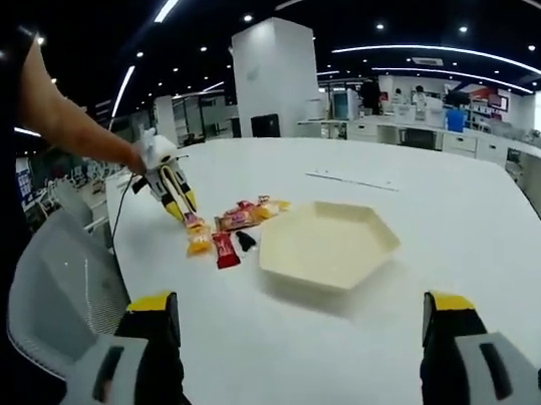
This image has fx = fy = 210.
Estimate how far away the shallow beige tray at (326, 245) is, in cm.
32.0
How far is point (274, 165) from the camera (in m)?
0.798
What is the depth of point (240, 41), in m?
2.731
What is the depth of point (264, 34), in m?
2.460
